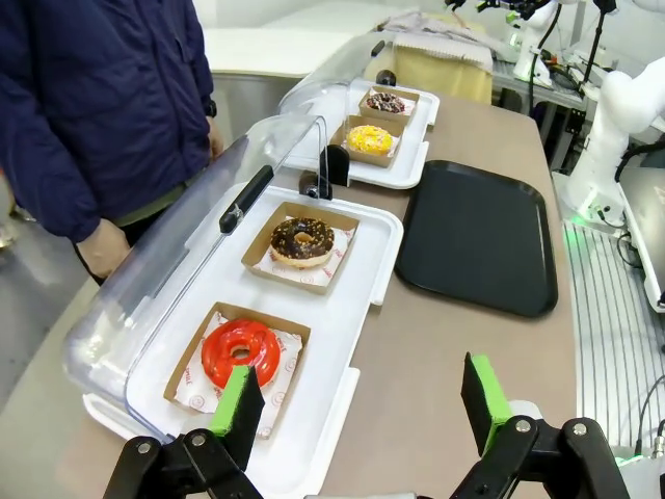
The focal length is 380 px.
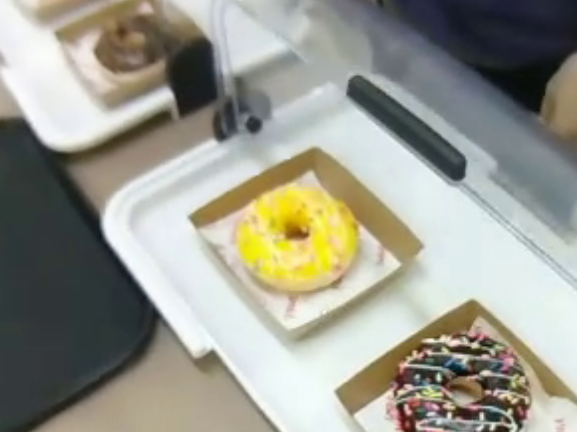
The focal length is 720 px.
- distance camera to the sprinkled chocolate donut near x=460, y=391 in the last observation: 47.1 cm
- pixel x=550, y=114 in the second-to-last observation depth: 162.8 cm
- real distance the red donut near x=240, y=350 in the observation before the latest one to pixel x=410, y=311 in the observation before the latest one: 23.1 cm
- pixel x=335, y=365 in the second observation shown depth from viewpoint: 51.1 cm
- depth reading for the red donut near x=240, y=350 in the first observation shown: 42.4 cm
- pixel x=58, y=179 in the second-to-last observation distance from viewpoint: 46.1 cm
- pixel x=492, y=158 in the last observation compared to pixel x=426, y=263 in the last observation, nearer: Pixel x=492, y=158 in the last observation
